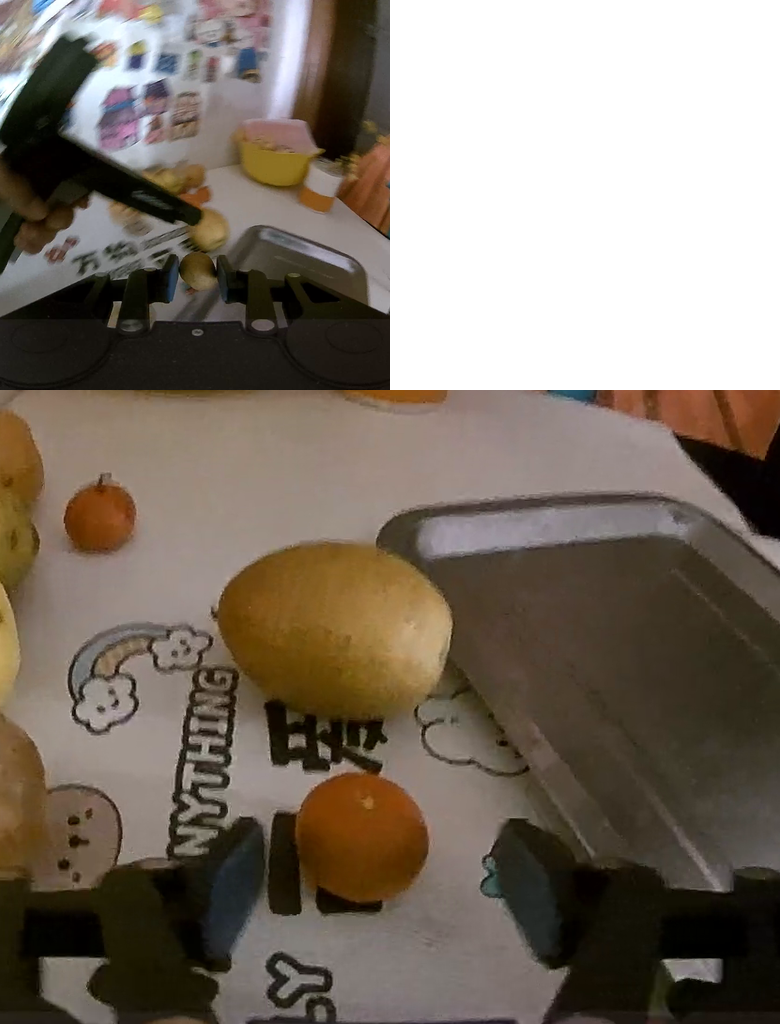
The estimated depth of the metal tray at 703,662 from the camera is 27.3 centimeters.
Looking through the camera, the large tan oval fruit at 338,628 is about 18.2 centimeters away.
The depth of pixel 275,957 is 15.6 centimeters.
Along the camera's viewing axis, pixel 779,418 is 79.3 centimeters out.
